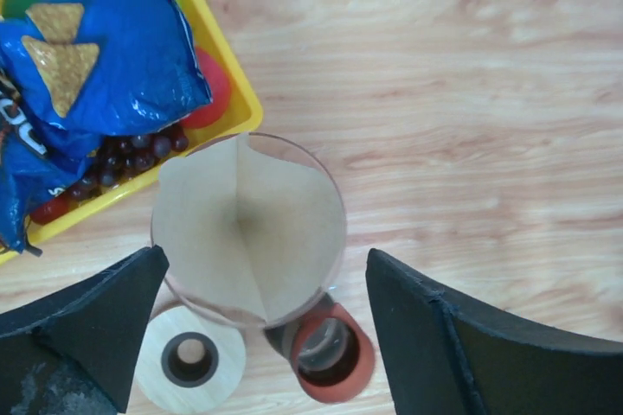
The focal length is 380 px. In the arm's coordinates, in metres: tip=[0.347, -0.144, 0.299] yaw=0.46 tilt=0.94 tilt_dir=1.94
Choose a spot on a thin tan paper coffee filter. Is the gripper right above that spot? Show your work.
Thin tan paper coffee filter: at (277, 226)
Going straight down, the gripper lands at: (227, 236)
Gap right in the picture ≈ 0.023 m
Gap up in the picture ≈ 0.012 m
Picture right, in the arm's axes = (cos(yaw), sin(yaw)) = (cos(0.46), sin(0.46)) = (0.896, 0.444)
Picture up, in the arm's axes = (-sin(yaw), cos(yaw)) = (-0.444, 0.896)
Move = gap right × picture right + gap up × picture up = 0.023 × (0.896, 0.444) + 0.012 × (-0.444, 0.896) = (0.015, 0.021) m
New position = tip + move = (0.347, -0.144) + (0.015, 0.021) = (0.362, -0.123) m
Distance to move = √(0.015² + 0.021²) = 0.026 m
Lined up (within 0.02 m)? 0.026 ≥ 0.02, so no
